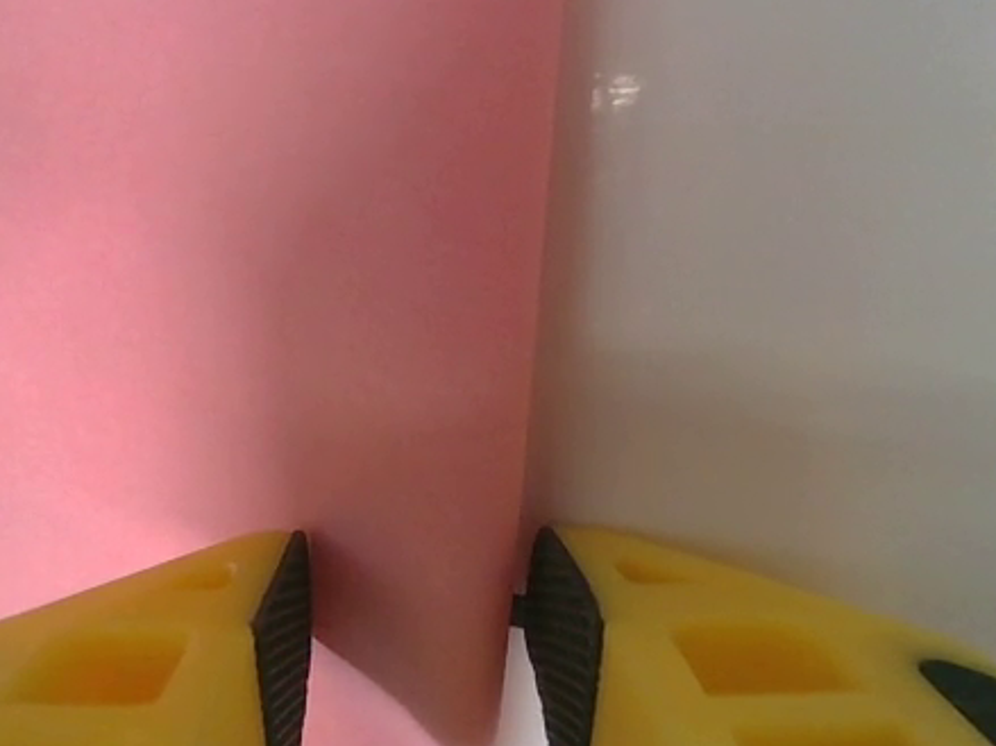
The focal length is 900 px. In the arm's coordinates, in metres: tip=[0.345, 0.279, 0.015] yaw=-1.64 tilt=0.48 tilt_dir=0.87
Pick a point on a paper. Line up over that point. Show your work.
Paper: pixel (205, 143)
Spot straight below the gripper: (431, 568)
Error right in the picture ≈ -0.024 m
Error up in the picture ≈ 0.044 m
Picture right, in the arm's axes = (cos(yaw), sin(yaw)) = (cos(-1.64), sin(-1.64)) = (-0.069, -0.998)
Picture up, in the arm's axes = (-sin(yaw), cos(yaw)) = (0.998, -0.069)
Move = error right × picture right + error up × picture up = -0.024 × (-0.069, -0.998) + 0.044 × (0.998, -0.069) = (0.046, 0.021) m
Target = tip + move = (0.345, 0.279) + (0.046, 0.021) = (0.391, 0.300) m
Distance to move = √(0.046² + 0.021²) = 0.051 m
Already lined up (within 0.02 m)? 0.051 ≥ 0.02, so no
